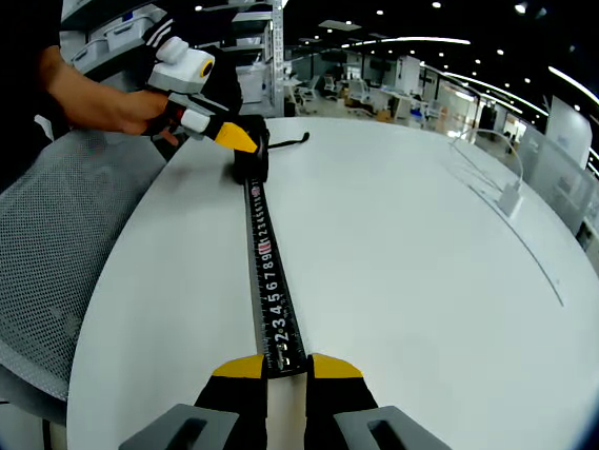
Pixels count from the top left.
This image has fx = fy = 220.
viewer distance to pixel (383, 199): 27 cm
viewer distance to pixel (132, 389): 9 cm
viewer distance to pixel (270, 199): 26 cm
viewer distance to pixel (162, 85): 19 cm
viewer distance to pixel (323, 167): 34 cm
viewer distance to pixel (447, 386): 10 cm
